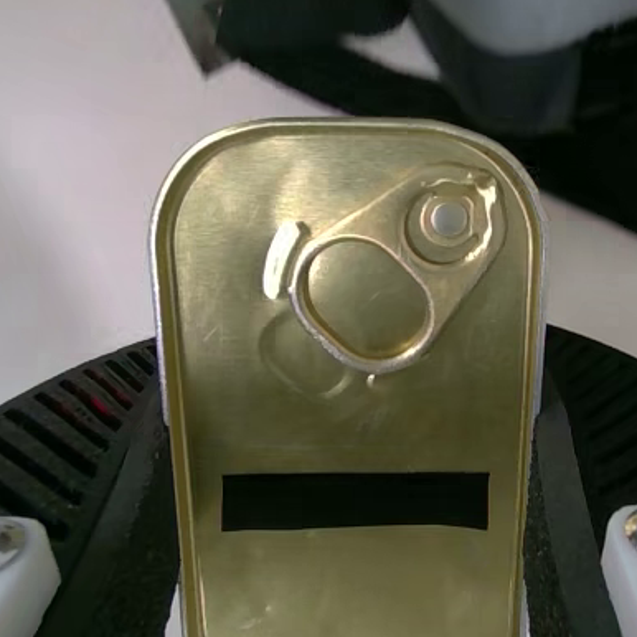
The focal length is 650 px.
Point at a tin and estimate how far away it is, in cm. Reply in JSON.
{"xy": [357, 589], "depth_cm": 9.5}
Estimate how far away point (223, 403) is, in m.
0.09
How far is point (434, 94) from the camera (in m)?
0.23
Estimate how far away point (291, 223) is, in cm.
8.7
